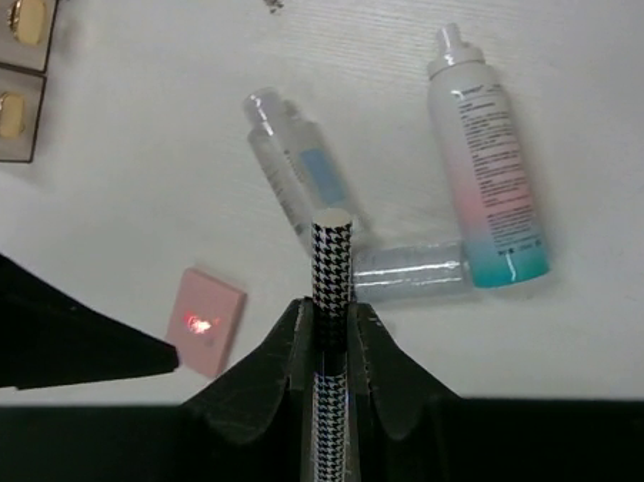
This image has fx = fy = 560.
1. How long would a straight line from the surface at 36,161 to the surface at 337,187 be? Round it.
Estimated: 12 inches.
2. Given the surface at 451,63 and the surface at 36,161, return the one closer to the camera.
The surface at 451,63 is the nearer one.
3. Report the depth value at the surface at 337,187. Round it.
About 14 inches.
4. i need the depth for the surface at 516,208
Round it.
Looks like 12 inches.
